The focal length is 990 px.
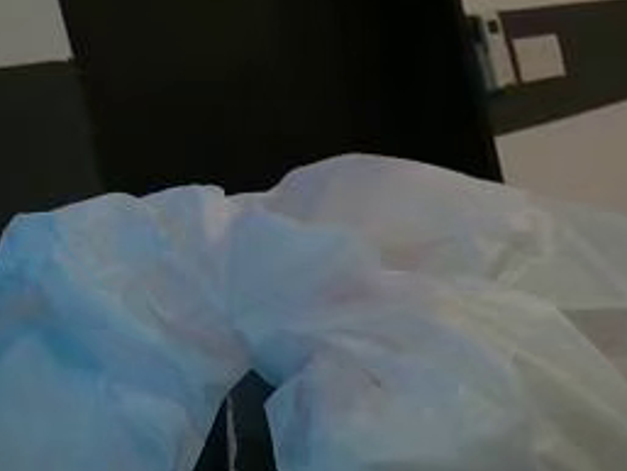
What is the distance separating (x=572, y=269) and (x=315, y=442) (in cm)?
5.1

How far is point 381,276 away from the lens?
97 millimetres

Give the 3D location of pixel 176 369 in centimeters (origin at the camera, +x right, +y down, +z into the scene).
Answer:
(-1.5, 1.5, 10.8)

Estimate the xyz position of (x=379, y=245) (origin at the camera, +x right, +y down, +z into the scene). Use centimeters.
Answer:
(0.8, 0.1, 11.7)

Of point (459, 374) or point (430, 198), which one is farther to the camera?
point (430, 198)

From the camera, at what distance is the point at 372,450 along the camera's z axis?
0.245ft

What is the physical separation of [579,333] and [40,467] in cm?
6.0

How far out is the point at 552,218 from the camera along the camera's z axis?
0.412 feet

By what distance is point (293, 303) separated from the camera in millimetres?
100

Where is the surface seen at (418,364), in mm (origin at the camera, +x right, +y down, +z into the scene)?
(8, 10, 81)

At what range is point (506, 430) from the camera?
0.08 metres

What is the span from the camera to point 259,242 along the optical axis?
0.363 feet

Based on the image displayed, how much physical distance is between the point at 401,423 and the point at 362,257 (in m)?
0.03

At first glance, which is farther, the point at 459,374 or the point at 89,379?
the point at 89,379

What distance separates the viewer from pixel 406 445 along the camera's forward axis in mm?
75

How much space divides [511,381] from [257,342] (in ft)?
0.09

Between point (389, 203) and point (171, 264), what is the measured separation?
0.03m

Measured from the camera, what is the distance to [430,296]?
0.298ft

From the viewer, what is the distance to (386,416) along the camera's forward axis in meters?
0.08

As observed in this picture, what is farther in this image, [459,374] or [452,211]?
[452,211]

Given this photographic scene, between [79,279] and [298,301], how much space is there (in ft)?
0.12
